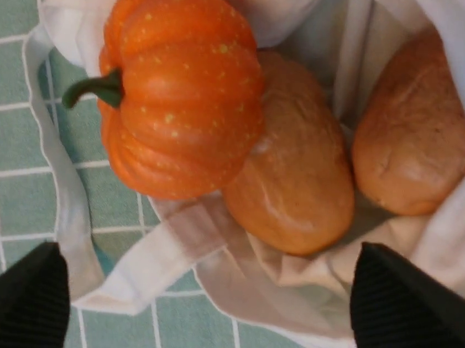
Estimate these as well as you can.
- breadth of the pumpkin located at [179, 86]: 8 cm.
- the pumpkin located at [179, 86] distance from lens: 17 cm.
